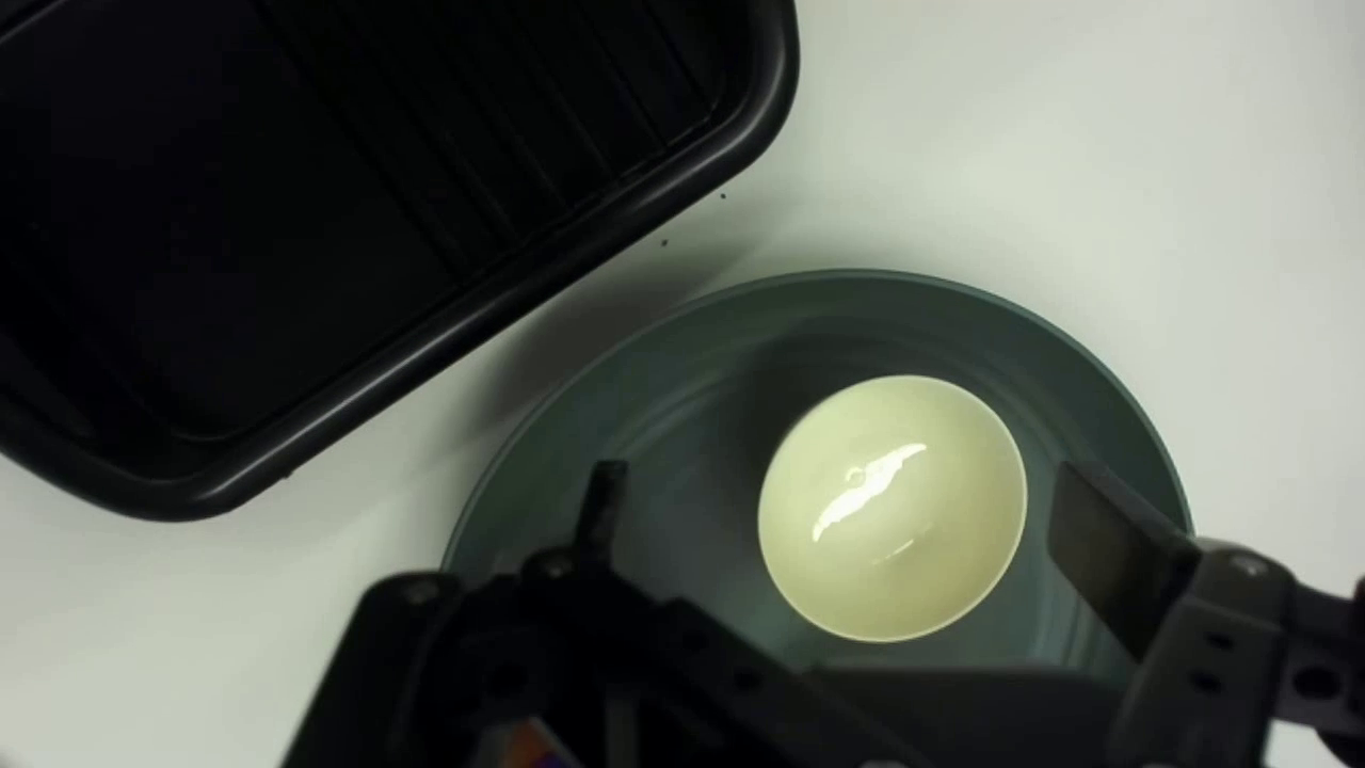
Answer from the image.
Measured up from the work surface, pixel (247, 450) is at 25 millimetres.
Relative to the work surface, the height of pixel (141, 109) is 0 millimetres.
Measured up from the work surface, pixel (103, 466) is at 29 millimetres.
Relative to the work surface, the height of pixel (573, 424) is 26 millimetres.
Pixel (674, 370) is 19 millimetres above the work surface.
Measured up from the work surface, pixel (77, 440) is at 27 millimetres.
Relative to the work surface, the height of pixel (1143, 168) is 0 millimetres.
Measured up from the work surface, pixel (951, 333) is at 27 millimetres.
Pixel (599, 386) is 29 millimetres above the work surface.
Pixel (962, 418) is 40 millimetres above the work surface.
